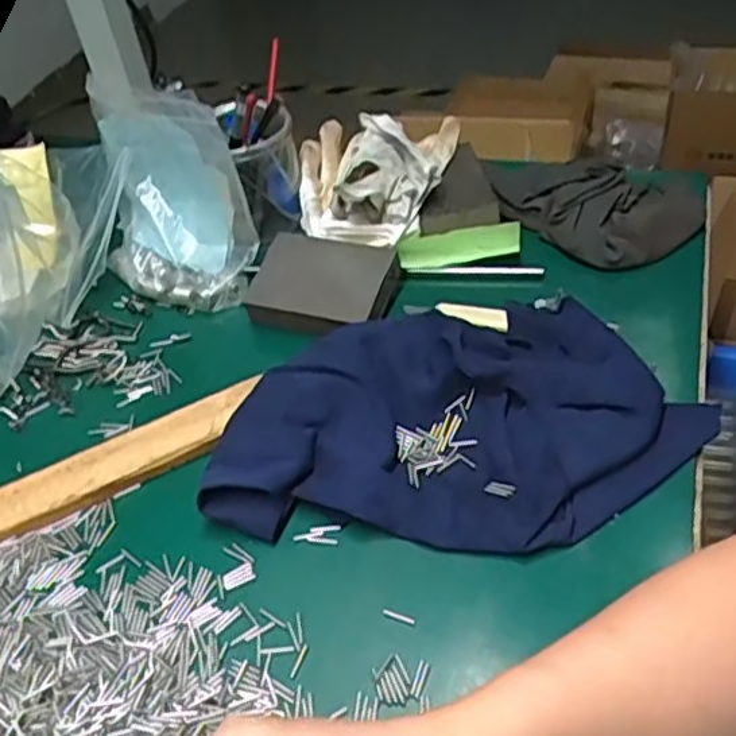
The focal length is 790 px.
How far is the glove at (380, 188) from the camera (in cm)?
64.7
